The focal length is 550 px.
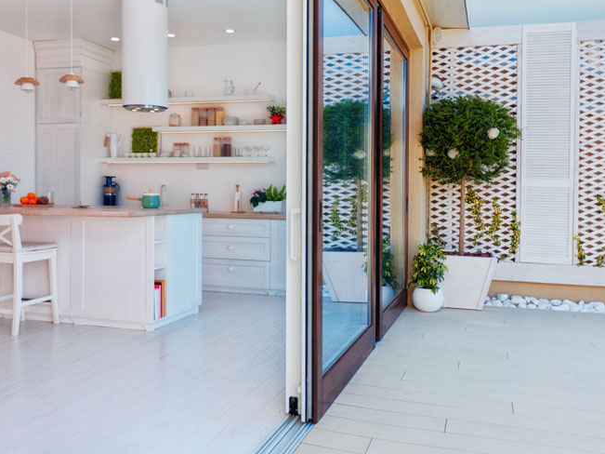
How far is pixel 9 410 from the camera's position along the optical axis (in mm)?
2682

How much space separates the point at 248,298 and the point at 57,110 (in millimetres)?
3327

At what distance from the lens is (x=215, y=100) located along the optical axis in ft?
20.8

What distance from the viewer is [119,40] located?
6489 mm

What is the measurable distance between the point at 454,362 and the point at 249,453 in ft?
5.74

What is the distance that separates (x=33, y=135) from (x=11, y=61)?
2.83ft

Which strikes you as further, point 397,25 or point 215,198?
point 215,198

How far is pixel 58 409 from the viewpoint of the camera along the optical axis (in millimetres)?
2691

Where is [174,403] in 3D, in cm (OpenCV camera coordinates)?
(-64, 88, 278)

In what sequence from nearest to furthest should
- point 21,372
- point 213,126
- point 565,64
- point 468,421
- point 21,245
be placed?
1. point 468,421
2. point 21,372
3. point 21,245
4. point 565,64
5. point 213,126

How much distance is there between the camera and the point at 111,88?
6.83 metres

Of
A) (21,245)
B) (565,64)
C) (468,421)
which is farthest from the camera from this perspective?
(565,64)

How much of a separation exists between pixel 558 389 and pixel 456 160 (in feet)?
8.44

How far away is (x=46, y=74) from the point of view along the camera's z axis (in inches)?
262

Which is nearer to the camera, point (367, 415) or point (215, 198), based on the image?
point (367, 415)

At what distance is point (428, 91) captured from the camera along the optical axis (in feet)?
18.7

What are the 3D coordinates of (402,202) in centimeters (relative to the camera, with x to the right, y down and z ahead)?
(93, -23, 507)

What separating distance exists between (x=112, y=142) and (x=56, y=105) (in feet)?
2.49

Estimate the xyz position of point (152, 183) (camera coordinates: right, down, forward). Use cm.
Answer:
(-185, -54, 686)

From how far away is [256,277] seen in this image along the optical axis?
583 cm

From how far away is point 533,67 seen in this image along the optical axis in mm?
5406

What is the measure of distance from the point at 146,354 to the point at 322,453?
1765 millimetres

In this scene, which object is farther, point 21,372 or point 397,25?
point 397,25
